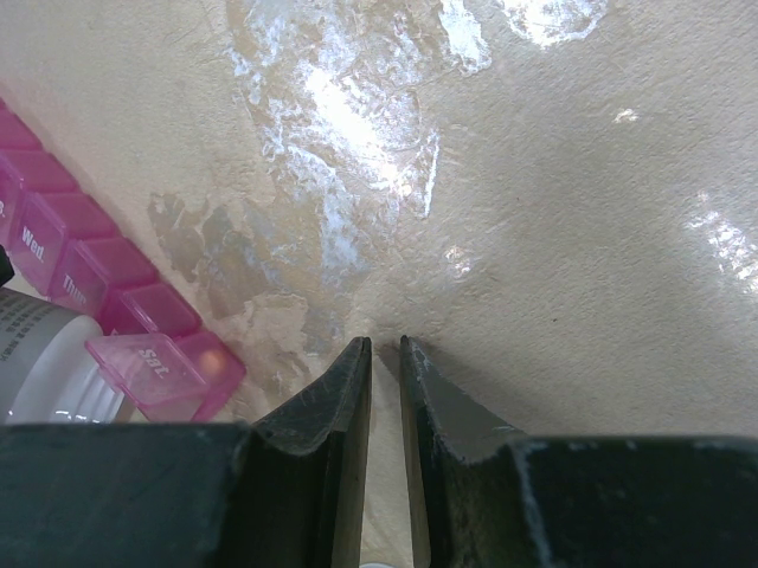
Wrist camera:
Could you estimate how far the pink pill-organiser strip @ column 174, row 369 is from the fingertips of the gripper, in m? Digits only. 0.073
